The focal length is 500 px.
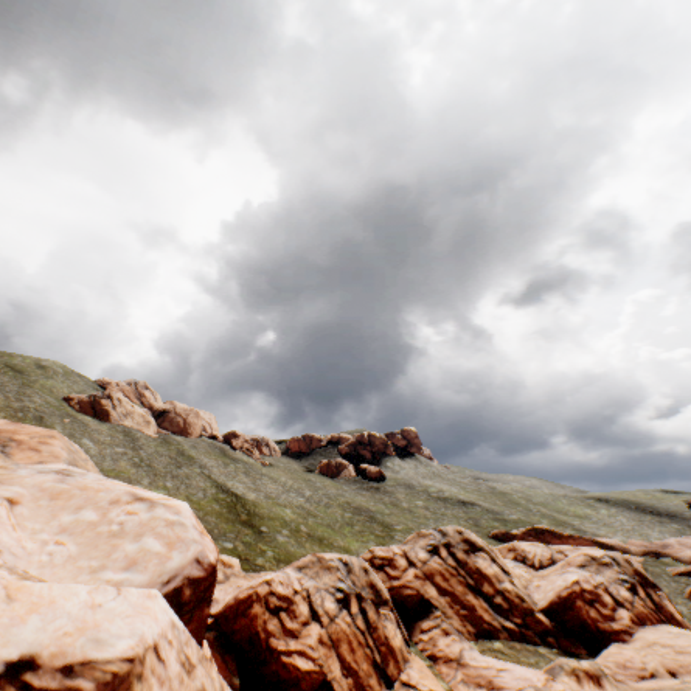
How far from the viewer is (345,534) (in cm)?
6552

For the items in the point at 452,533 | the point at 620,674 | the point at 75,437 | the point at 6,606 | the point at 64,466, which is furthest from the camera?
the point at 75,437

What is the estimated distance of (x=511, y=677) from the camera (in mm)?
35956

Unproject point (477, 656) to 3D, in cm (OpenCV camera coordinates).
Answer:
(932, 2290, 4023)

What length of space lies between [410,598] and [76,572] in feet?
122

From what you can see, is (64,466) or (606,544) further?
(606,544)

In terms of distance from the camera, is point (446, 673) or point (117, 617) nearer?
point (117, 617)

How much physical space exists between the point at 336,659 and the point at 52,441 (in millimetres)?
23142

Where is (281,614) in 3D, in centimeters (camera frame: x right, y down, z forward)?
(-449, 1750, 3367)

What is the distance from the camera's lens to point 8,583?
9070mm

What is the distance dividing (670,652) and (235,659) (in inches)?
1327

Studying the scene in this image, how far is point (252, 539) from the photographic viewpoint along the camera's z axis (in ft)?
185

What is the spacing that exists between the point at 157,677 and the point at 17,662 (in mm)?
2521

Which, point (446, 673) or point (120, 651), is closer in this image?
point (120, 651)

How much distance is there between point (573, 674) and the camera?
36.9m

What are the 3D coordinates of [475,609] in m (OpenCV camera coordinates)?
(10.69, 22.52, 46.28)

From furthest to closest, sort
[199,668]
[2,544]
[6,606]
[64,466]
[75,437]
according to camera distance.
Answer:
[75,437]
[64,466]
[2,544]
[199,668]
[6,606]

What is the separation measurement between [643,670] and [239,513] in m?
41.2

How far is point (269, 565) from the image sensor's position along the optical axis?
51216 millimetres

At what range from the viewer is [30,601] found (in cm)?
903

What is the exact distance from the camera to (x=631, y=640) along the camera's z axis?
45961 millimetres

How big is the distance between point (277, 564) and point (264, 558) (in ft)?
5.48

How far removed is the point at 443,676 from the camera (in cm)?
3817
